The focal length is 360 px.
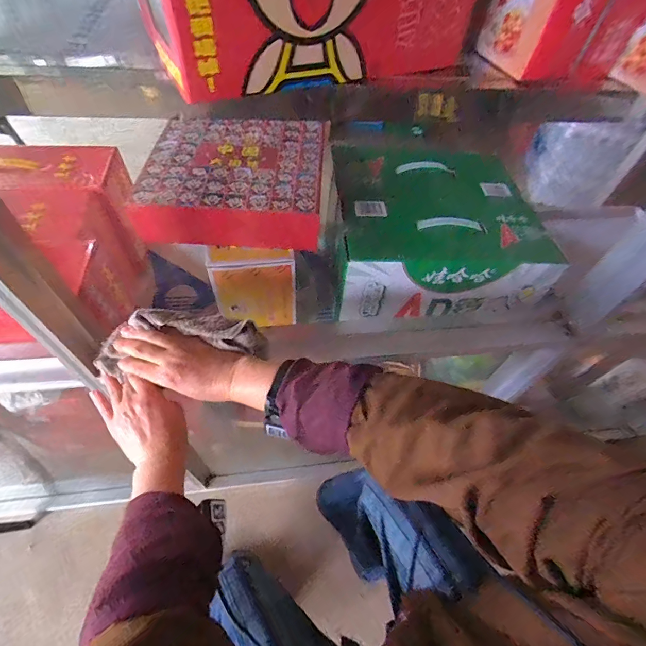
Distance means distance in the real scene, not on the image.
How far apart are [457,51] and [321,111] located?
31.6 centimetres

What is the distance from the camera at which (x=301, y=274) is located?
2.482ft

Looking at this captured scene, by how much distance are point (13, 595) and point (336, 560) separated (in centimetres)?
79.8

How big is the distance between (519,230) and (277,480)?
889mm

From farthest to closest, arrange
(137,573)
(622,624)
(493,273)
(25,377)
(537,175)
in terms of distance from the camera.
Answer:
(537,175), (493,273), (25,377), (137,573), (622,624)

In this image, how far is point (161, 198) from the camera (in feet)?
1.627

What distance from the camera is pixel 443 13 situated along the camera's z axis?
1.019 feet

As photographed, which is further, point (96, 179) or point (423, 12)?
point (96, 179)

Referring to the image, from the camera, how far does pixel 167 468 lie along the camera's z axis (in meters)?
0.388

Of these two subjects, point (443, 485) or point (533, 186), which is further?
point (533, 186)

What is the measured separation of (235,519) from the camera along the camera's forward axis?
0.978 meters

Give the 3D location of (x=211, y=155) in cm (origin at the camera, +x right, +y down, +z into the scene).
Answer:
(-17.0, -25.5, 55.9)

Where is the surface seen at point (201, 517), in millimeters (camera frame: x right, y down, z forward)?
(-119, 191, 355)

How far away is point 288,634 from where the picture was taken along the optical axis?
0.493 m

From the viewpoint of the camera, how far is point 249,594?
0.537 m

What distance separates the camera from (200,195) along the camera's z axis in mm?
506

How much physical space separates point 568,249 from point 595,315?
0.897ft

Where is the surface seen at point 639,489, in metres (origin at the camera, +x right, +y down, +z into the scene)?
(0.178, 0.094, 0.202)

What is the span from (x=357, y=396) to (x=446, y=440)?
86mm

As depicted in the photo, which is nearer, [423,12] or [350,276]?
[423,12]

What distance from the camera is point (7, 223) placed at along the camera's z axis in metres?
0.339

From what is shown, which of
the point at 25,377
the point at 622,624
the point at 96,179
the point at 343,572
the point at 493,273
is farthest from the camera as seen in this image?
the point at 343,572

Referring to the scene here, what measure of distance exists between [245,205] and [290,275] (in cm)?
12.3
